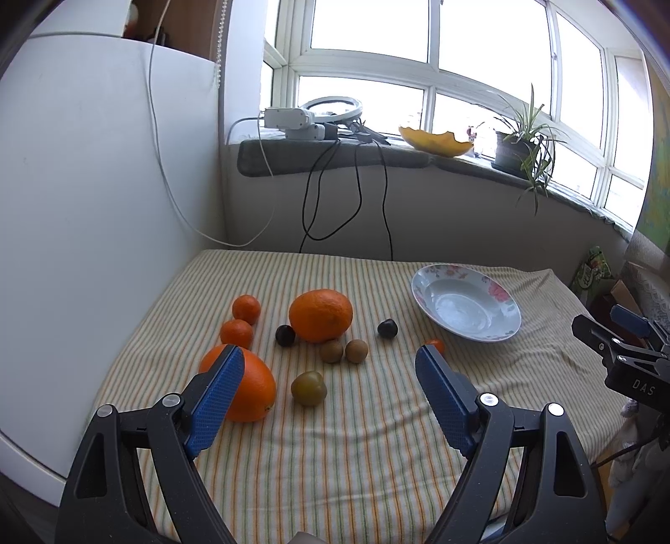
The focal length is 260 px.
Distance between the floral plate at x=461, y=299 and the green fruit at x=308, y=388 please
11.1 inches.
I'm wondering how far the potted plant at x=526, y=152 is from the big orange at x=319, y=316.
24.9 inches.
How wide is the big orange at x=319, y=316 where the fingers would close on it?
2.7 inches.
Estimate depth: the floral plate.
14.6 inches.
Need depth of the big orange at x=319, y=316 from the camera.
10.5 inches.
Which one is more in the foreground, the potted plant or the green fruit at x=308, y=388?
The green fruit.
